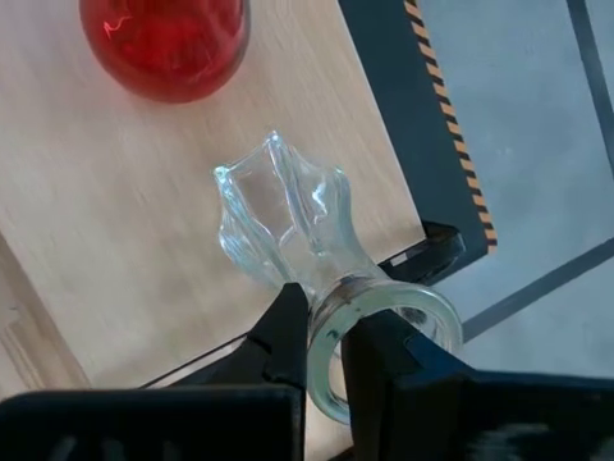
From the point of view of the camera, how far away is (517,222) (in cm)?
148.4

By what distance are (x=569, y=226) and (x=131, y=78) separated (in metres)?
1.721

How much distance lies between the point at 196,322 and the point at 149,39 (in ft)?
0.442

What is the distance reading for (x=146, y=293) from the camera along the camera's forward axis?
0.203 m

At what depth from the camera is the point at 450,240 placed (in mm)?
234

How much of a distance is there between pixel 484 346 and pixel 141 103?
5.131 feet

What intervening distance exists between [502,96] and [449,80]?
0.669 feet

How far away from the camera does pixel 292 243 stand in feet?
0.700

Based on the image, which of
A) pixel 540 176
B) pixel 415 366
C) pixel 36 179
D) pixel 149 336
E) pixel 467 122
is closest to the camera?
pixel 415 366

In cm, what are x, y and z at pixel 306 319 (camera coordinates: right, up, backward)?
(0.0, -1.8, -8.4)

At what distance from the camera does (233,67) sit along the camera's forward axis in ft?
0.569

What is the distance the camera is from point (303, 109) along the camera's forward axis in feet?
0.707

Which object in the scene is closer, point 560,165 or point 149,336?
point 149,336

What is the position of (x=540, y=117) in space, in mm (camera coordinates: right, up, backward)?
(795, 387, -1460)

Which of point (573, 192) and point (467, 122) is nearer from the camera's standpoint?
point (467, 122)

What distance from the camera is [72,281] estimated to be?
0.630 ft

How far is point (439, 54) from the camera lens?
4.360ft
